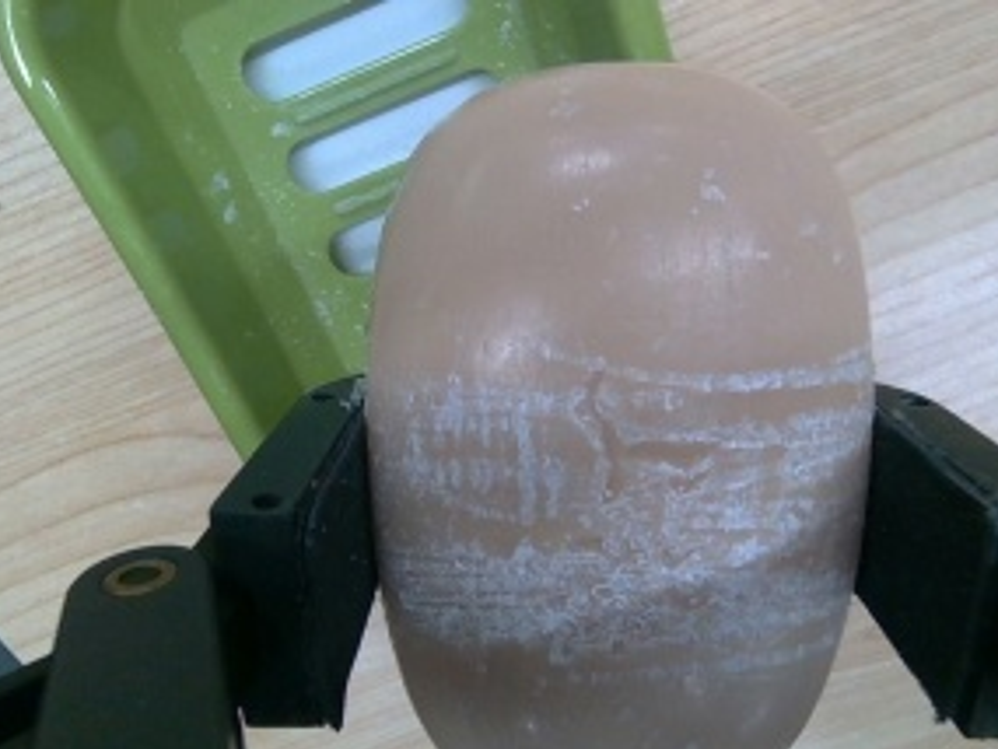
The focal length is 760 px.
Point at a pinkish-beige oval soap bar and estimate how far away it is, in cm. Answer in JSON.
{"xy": [621, 369], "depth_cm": 6.4}
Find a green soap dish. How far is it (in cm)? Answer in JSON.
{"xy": [236, 113], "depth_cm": 14.1}
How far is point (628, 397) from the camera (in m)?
0.065
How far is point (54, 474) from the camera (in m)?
0.179
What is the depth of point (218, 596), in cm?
6.8
